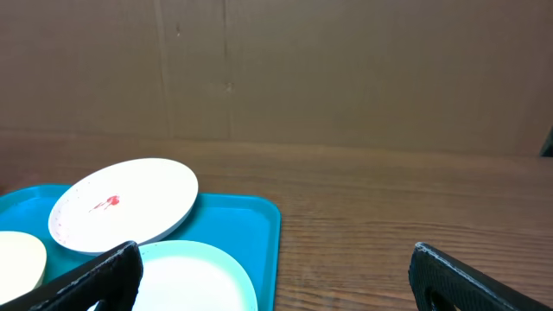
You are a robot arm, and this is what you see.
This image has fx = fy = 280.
Tell me the distance from the viewpoint to the tray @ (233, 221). No need to be exact.
Answer:
0.39m
which way to nudge the arm for the white plate @ (130, 202), left or right
Answer:
Left
Tell me how much farther the gripper must advance to line up with the white plate @ (130, 202). No need to be exact.
Answer:
0.27m
